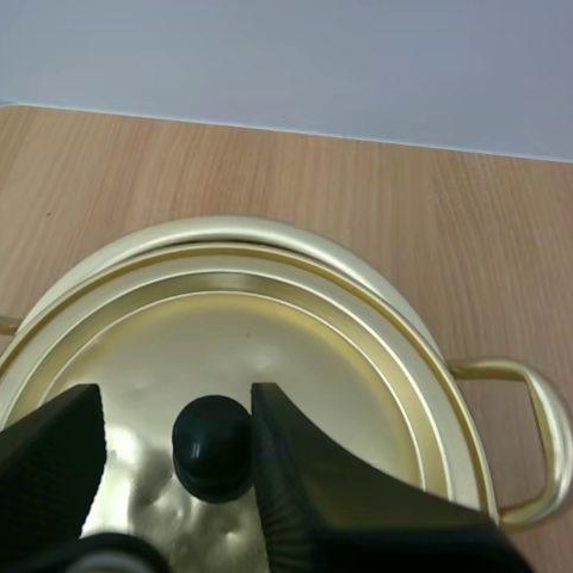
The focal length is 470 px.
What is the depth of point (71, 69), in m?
0.28
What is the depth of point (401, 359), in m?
0.15
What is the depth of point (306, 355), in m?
0.16
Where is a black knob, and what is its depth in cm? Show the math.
Location: (213, 444)
Opposite edges: (211, 395), (211, 503)
Size in the image = 503 − 395 = 108 px
Actual size ≈ 3.0 cm
Depth = focal length × actual size / size in the image = 470 × 3.0 / 108 = 13.1 cm
